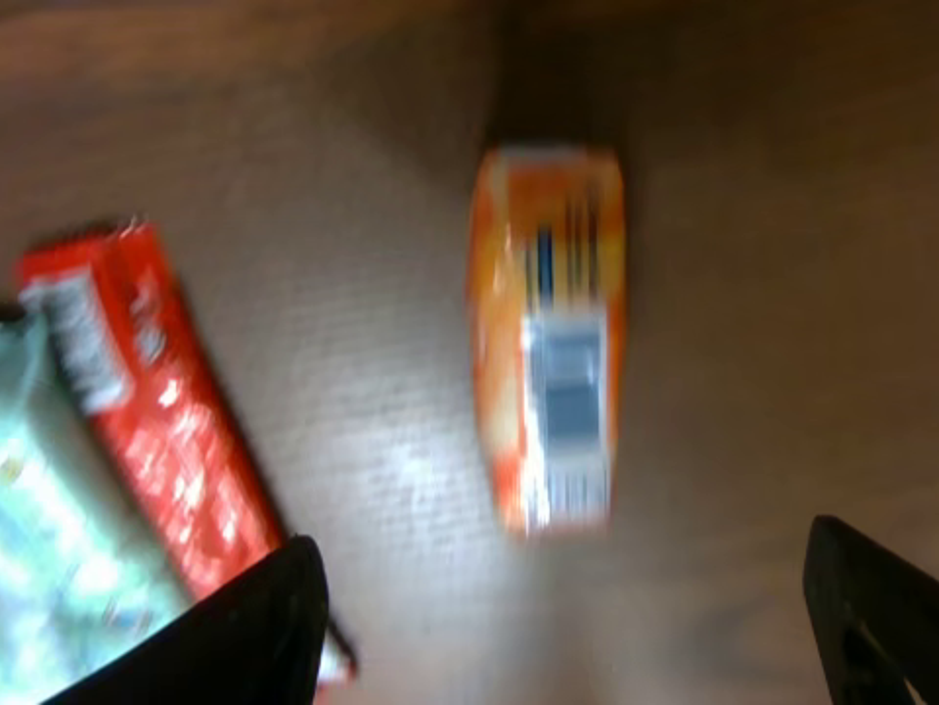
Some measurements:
| the barcode seen at (67,300) gripper-relative location | left: 11.9 cm, up: 1.8 cm and forward: 7.3 cm |
| TCP to the small orange-edged packet seen at (548,198) along tool axis | 4.0 cm |
